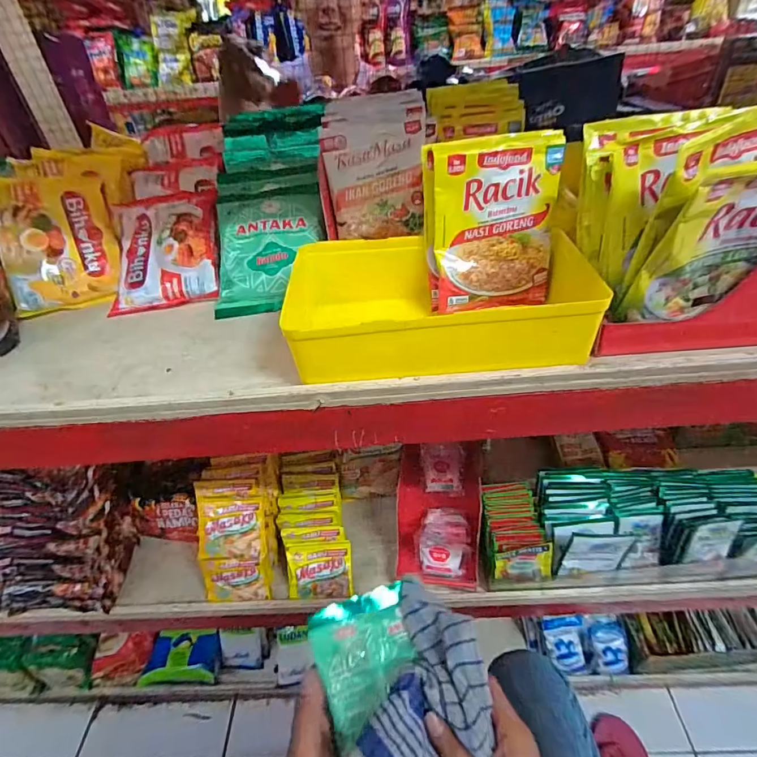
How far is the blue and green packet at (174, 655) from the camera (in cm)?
86.8
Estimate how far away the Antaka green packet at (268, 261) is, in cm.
43.4
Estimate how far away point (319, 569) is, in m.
0.578
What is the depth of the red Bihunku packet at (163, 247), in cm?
44.7
